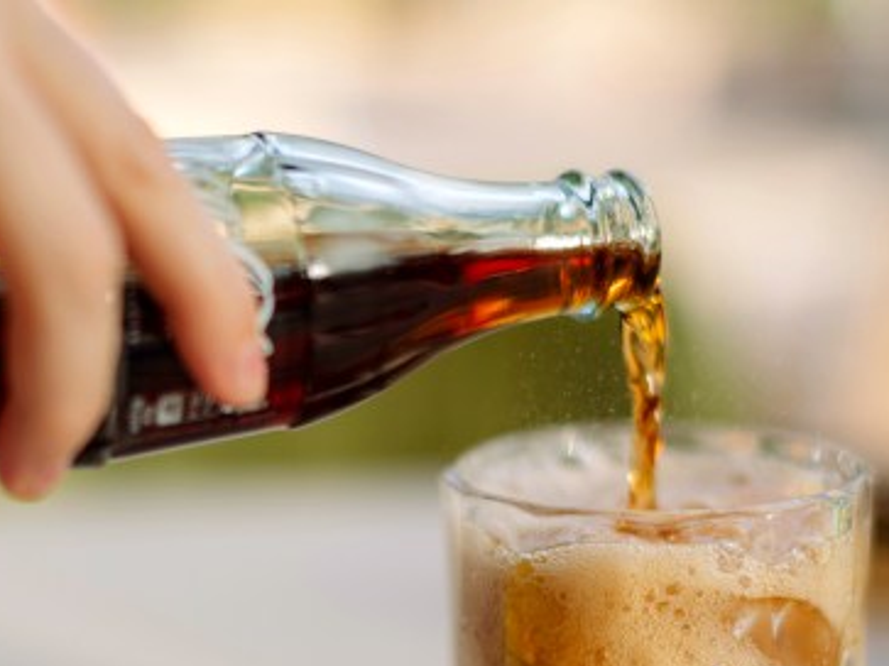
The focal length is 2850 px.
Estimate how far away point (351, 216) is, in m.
0.524
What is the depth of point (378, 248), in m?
0.528
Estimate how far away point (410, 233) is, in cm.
53.3
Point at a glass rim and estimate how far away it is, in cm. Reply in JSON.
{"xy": [672, 437], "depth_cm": 56.6}
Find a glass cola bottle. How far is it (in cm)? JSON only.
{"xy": [297, 253], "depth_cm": 51.4}
